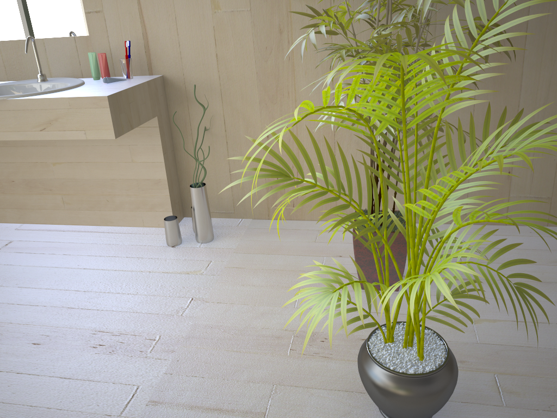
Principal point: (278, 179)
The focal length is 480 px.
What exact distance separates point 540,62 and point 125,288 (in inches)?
78.2

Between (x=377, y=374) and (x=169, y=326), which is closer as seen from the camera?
(x=377, y=374)

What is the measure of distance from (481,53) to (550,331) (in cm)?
111

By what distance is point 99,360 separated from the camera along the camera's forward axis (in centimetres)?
160

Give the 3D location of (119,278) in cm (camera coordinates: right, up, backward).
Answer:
(-69, -43, -208)

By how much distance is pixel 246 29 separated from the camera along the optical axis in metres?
2.22

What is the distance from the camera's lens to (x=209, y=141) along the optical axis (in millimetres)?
2459

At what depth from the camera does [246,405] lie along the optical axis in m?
1.38

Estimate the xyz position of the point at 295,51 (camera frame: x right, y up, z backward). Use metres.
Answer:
(0.08, 0.59, -2.22)

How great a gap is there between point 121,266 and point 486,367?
154 centimetres

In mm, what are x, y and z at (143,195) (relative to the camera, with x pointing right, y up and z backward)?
(-697, -81, -2493)

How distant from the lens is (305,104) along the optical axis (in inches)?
32.3

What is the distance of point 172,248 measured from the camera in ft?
7.60

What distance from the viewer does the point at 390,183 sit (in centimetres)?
121

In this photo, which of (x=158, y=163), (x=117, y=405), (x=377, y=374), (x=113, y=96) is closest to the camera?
(x=377, y=374)

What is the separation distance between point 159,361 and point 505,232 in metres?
1.63

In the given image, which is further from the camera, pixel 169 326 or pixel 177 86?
pixel 177 86

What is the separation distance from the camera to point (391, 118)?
101 cm

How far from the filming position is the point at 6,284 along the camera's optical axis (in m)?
2.11

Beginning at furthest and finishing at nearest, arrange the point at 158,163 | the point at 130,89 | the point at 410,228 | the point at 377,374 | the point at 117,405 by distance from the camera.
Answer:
the point at 158,163, the point at 130,89, the point at 117,405, the point at 377,374, the point at 410,228

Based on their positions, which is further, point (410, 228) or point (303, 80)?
point (303, 80)

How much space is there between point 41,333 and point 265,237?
3.43 ft

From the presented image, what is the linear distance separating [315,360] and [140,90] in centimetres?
137
